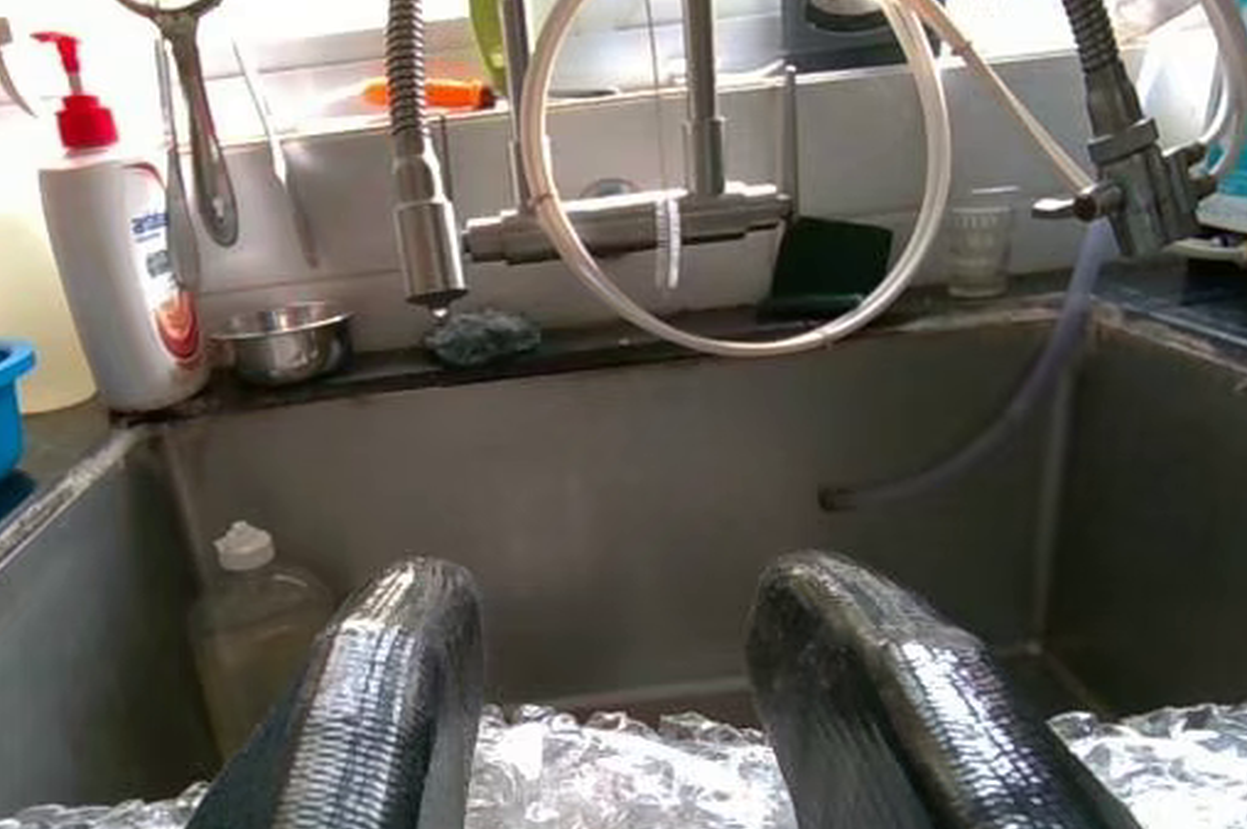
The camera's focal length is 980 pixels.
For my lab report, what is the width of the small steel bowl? 2.7 in
